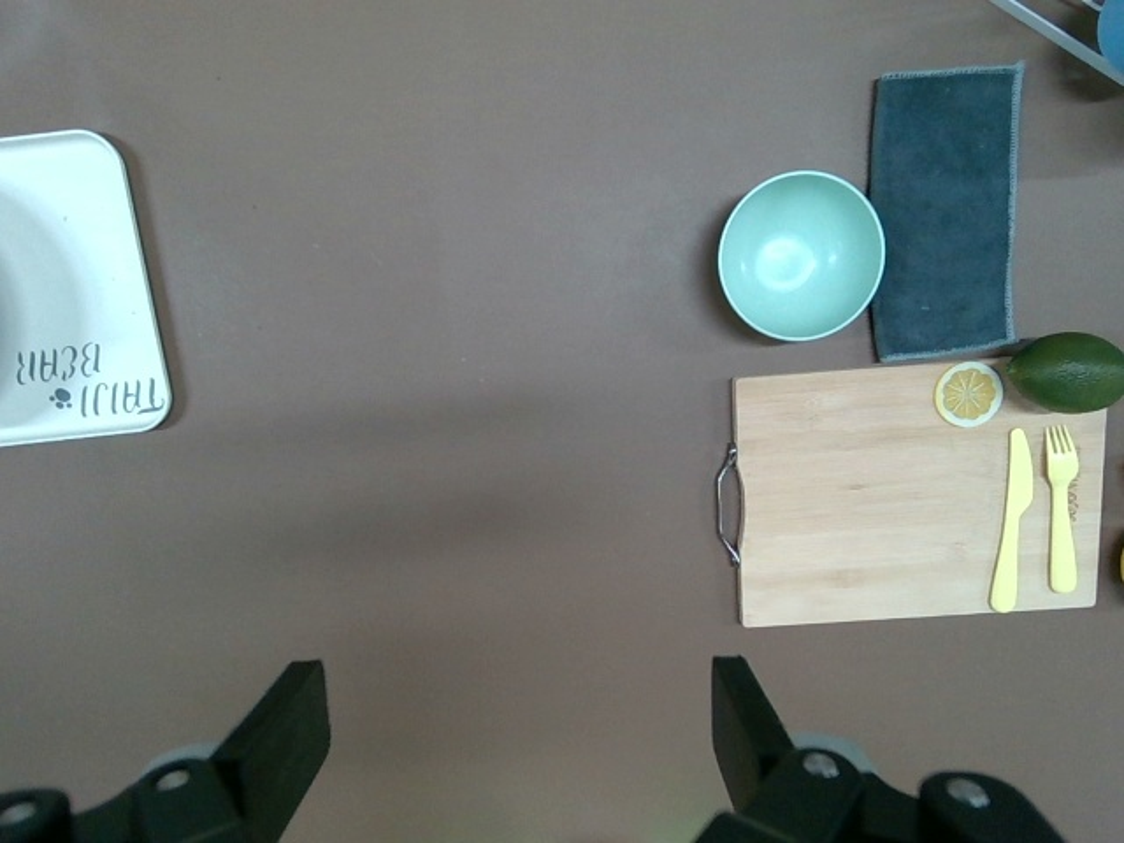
Could you tell me whether the lemon slice would fit into a gap 13 cm wide?
Answer: Yes
